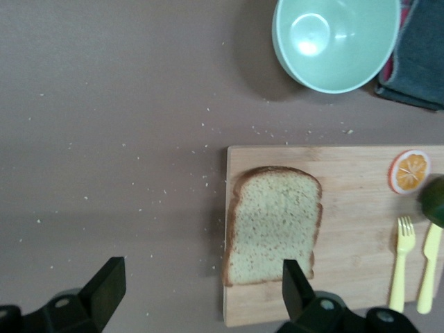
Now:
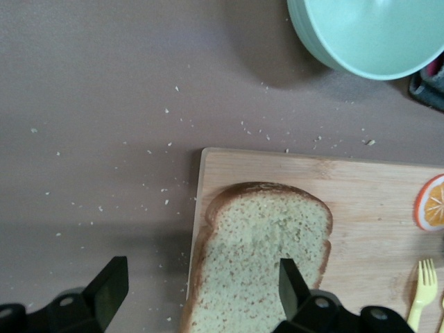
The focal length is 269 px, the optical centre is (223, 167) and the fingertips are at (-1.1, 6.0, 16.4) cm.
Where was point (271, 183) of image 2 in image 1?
[276, 166]
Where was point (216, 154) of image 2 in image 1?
[237, 149]
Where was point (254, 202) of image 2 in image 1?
[265, 179]
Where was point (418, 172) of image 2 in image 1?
[388, 150]
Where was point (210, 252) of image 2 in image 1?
[238, 214]
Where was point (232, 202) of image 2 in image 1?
[250, 180]
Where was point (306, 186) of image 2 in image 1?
[301, 166]
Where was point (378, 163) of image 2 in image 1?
[355, 146]
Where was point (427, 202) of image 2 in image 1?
[398, 172]
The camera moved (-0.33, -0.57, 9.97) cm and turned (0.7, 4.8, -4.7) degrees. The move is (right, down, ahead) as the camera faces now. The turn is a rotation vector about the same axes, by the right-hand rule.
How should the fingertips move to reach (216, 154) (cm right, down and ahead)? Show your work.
Same point in image 1: (237, 149)
Lens distortion: small
Without the rotation = (237, 149) rotated by (-0.7, -4.8, 4.7) degrees = (216, 153)
Disparity in y = 153 - 154 = -1 px, too small to triangulate
Depth ~ 19.4 cm
Right of the camera = (x - centre x) * depth / focal length = (216 - 223) * 19.4 / 269 = -0.5 cm
Down from the camera = (y - centre y) * depth / focal length = (154 - 167) * 19.4 / 269 = -0.9 cm
From the fingertips = (right, down, depth) - fingertips = (-0.5, -0.9, 19.4) - (-1.1, 6.0, 16.4) = (0.6, -6.9, 3.0) cm
Between the fingers? no
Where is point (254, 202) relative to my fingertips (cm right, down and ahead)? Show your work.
Same point in image 1: (265, 179)
Lens distortion: small
Without the rotation = (265, 179) rotated by (-0.7, -4.8, 4.7) degrees = (241, 185)
Disparity in y = 185 - 202 = -17 px
Pixels from centre = 185 - 167 = 18 px
Depth = (focal length * move down - pixels from centre * move ahead) / disparity = (269 * (-0.57) - 18 * 9.97) / (-17) = (-153.33 - 179.46) / (-17) = -332.79 / (-17) = 19.6 cm
Right of the camera = (x - centre x) * depth / focal length = (254 - 223) * 19.6 / 269 = 2.3 cm
Down from the camera = (y - centre y) * depth / focal length = (202 - 167) * 19.6 / 269 = 2.6 cm
From the fingertips = (right, down, depth) - fingertips = (2.3, 2.6, 19.6) - (-1.1, 6.0, 16.4) = (3.4, -3.4, 3.2) cm
Between the fingers? no
